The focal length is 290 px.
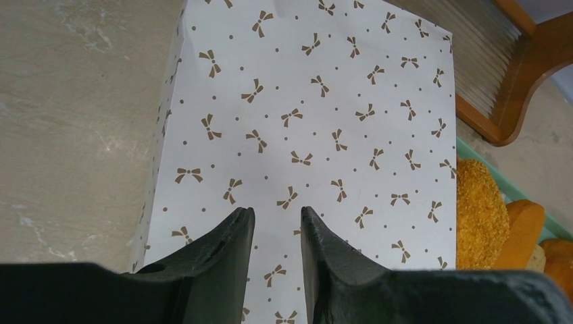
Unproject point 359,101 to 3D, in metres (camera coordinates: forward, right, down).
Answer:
(0.240, 0.057, -0.053)

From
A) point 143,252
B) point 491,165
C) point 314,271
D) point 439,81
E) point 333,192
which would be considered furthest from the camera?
point 491,165

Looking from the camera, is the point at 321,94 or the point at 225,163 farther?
the point at 321,94

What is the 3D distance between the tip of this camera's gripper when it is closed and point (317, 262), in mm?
70

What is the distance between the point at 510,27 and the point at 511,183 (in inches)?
8.98

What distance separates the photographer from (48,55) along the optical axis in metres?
0.225

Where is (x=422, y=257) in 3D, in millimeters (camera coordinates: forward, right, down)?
(235, 108, 75)

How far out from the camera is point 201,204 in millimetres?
195

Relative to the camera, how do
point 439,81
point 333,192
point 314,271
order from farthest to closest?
1. point 439,81
2. point 333,192
3. point 314,271

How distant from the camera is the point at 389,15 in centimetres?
24.8

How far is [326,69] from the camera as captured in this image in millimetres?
234

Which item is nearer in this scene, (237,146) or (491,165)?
(237,146)

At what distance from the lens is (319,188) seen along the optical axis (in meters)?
0.228

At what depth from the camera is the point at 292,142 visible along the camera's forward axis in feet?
0.737

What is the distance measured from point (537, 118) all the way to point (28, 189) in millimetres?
644

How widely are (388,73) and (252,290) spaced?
205mm

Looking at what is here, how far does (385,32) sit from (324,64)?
0.067m

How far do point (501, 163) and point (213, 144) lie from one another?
0.425 metres

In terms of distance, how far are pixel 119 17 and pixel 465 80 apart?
0.405 meters

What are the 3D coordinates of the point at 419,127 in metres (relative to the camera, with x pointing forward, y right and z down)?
(0.252, 0.113, -0.033)

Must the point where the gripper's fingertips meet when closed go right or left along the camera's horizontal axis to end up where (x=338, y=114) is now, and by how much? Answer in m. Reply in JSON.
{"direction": "right", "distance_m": 0.046}

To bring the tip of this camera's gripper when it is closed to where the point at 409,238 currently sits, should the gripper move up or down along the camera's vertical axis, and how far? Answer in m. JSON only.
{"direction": "down", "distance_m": 0.036}

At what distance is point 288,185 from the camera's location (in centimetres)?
22.2

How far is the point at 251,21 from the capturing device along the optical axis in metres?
0.198

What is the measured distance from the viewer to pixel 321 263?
3.01 inches

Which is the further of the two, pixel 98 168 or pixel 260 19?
pixel 98 168

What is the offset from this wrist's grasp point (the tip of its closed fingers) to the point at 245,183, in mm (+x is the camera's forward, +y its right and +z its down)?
(62, -25, -11)
